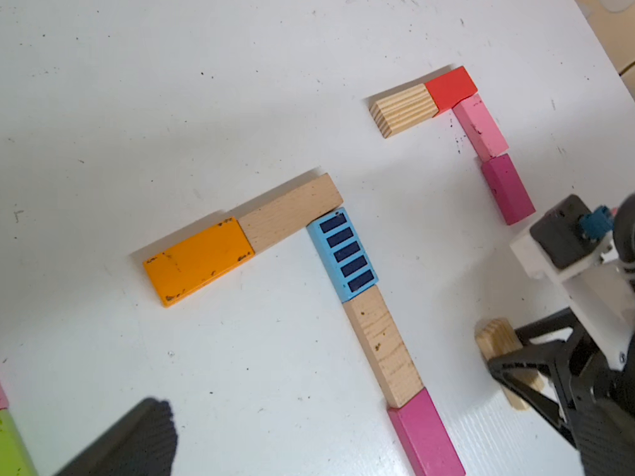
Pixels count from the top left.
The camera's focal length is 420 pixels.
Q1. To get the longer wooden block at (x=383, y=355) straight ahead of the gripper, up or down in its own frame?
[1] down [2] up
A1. [1]

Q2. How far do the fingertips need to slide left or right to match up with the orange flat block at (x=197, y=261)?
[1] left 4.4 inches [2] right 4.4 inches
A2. [1]

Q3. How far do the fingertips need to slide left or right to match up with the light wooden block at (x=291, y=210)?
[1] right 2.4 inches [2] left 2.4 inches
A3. [2]

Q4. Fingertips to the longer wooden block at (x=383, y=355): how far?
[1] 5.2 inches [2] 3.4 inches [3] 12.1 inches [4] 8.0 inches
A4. [4]

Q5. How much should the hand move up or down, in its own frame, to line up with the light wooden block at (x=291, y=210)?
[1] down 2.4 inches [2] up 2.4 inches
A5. [1]

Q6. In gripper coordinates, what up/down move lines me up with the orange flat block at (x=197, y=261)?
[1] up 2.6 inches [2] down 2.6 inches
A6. [2]

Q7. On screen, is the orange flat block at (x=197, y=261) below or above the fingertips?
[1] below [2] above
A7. [2]

